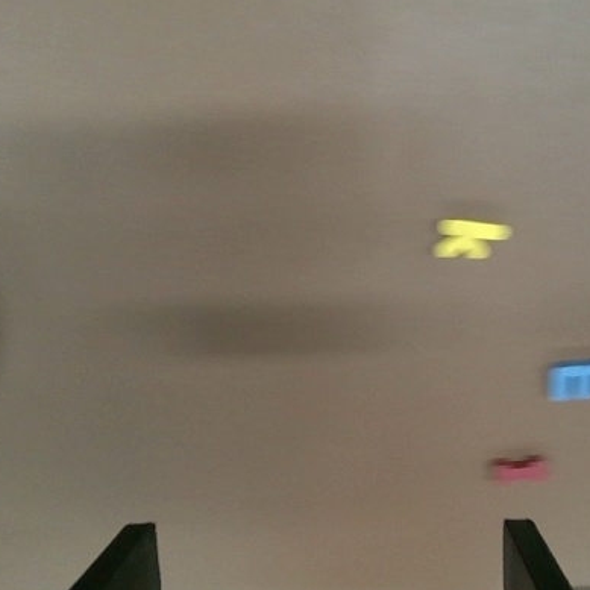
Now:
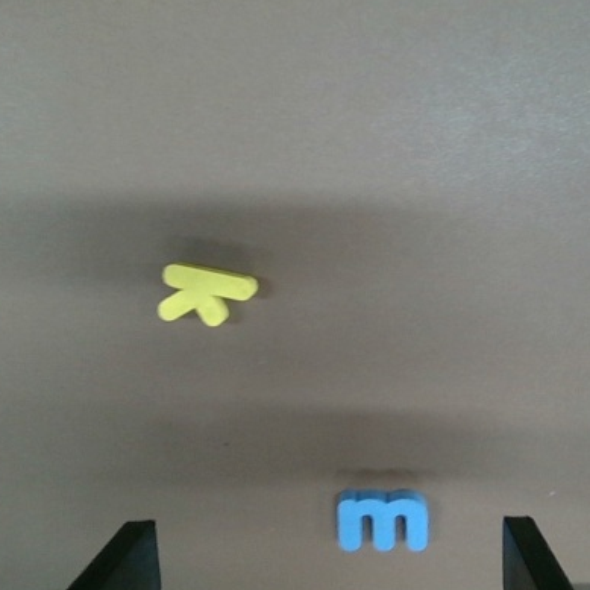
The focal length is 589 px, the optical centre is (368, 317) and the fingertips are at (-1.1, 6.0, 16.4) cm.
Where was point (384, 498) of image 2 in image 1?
[582, 364]
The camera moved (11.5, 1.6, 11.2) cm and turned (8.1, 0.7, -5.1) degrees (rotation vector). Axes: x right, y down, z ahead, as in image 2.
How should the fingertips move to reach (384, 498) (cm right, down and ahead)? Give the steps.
Same point in image 1: (582, 364)
Lens distortion: small
Without the rotation = (582, 364) rotated by (-8.1, -0.7, 5.1) degrees = (570, 468)
Shift in x = 570 - 384 = 186 px
Pixels from centre = 570 - 368 = 202 px
Depth = (focal length · move right - pixels from centre · move ahead) / shift = (589 · 11.5 - 202 · 11.2) / 186 = (6773.5 - 2262.4) / 186 = 4511.1 / 186 = 24.3 cm
Right of the camera = (x - centre x) · depth / focal length = (384 - 368) · 24.3 / 589 = 0.7 cm
Down from the camera = (y - centre y) · depth / focal length = (498 - 317) · 24.3 / 589 = 7.5 cm
From the fingertips = (right, down, depth) - fingertips = (0.7, 7.5, 24.3) - (-1.1, 6.0, 16.4) = (1.8, 1.5, 7.9) cm
If I closed now, would that point be between the fingertips? no
